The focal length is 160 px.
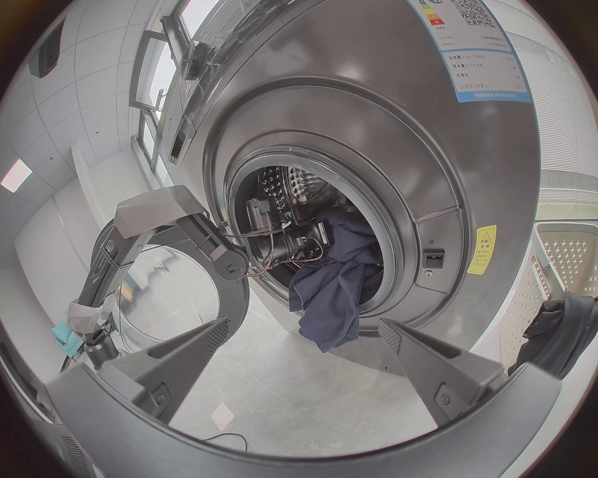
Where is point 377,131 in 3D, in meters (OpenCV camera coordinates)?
(0.062, -0.084, 0.105)

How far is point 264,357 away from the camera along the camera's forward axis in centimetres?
57.1

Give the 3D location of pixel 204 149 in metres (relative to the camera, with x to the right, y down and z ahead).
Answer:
(-0.161, -0.152, 0.230)

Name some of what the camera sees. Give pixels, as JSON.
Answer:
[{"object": "cream perforated basket", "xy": [567, 255]}]

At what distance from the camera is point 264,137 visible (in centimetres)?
16.9

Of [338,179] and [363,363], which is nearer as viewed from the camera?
[338,179]

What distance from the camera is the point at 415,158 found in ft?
0.328

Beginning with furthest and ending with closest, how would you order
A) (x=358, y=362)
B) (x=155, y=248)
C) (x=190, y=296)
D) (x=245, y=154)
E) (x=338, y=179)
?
(x=358, y=362), (x=190, y=296), (x=155, y=248), (x=245, y=154), (x=338, y=179)

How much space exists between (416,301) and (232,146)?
33.5 cm

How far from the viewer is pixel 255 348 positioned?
62.8 cm

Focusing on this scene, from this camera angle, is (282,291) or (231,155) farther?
(282,291)

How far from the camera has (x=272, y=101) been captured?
0.132m

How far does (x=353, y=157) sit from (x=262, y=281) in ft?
1.311

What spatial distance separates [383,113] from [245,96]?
0.144m

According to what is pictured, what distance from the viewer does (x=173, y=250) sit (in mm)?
309

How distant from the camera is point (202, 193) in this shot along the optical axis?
32.8 cm

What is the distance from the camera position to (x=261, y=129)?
0.537 feet

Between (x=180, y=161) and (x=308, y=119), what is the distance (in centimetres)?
34.0
